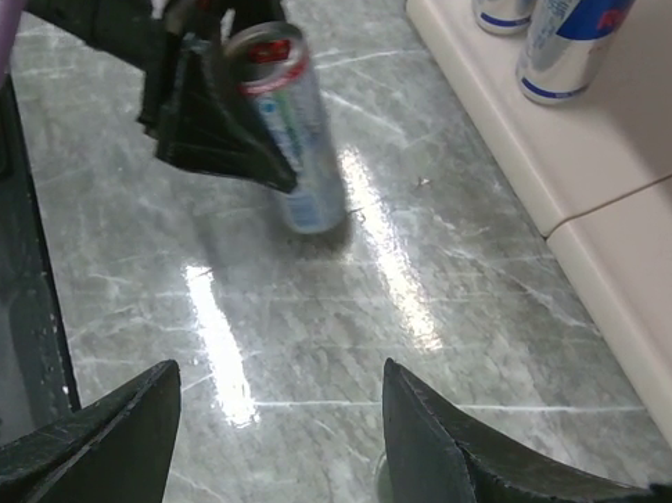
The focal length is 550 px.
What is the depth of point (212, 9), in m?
0.259
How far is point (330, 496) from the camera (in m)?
0.368
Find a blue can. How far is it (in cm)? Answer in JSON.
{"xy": [581, 14], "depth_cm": 30.7}
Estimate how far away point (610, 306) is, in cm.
34.4
